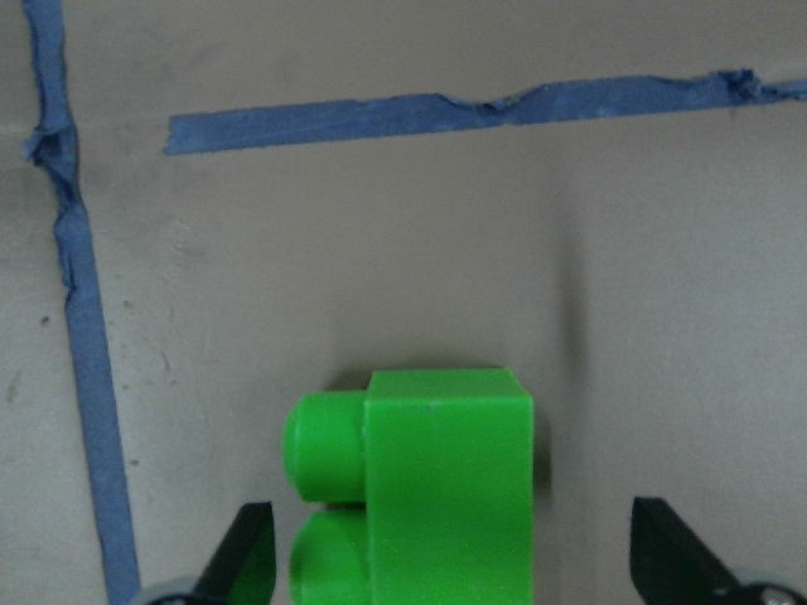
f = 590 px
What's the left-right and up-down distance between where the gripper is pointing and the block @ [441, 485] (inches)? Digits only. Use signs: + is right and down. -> -0.1, -0.8
